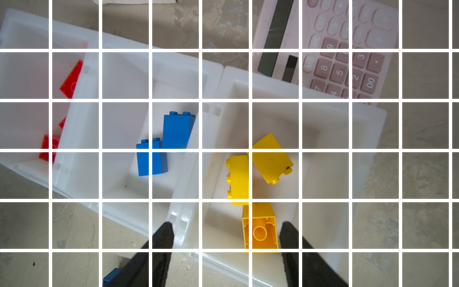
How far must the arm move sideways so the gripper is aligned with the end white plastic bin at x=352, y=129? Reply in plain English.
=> About 10.0 cm right.
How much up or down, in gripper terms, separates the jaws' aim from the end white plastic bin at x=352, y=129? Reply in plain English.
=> 3.9 cm up.
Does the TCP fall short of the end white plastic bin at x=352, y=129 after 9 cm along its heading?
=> No.
